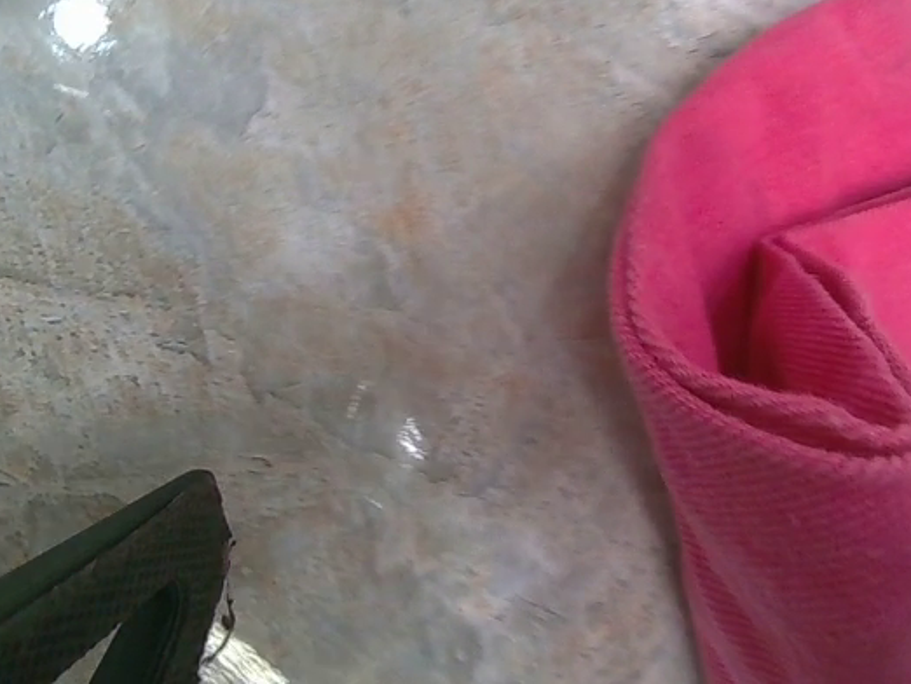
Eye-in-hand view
how far left-right is the fabric @ (859, 257) relative to the hand
Report lengths in centimeters. Tell me briefly.
Probably 7 centimetres right.
How far ahead of your fingertips is the fabric @ (859, 257), counting only the way the gripper faces? Report lengths in centimeters. Tell me briefly.
8 centimetres from the fingertips.
